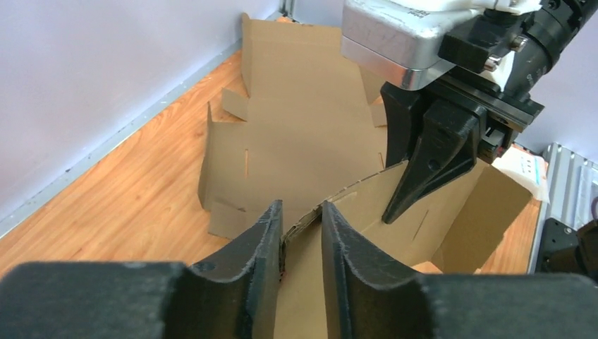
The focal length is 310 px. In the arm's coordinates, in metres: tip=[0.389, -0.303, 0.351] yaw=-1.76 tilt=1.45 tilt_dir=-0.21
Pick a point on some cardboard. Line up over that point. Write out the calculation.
Cardboard: pixel (304, 146)
Spot straight below the gripper: (277, 309)
Error right in the image ≈ 0.037 m
Error up in the image ≈ 0.283 m
Image right, in the arm's axes = (cos(yaw), sin(yaw)) = (cos(-1.76), sin(-1.76)) = (-0.188, -0.982)
Image up, in the arm's axes = (-sin(yaw), cos(yaw)) = (0.982, -0.188)
Move = error right · image right + error up · image up = 0.037 · (-0.188, -0.982) + 0.283 · (0.982, -0.188) = (0.271, -0.090) m
Target = tip + move = (0.389, -0.303) + (0.271, -0.090) = (0.660, -0.393) m
Distance to move = √(0.271² + (-0.090)²) = 0.286 m
Lined up before the move (within 0.02 m)? 0.286 ≥ 0.02, so no
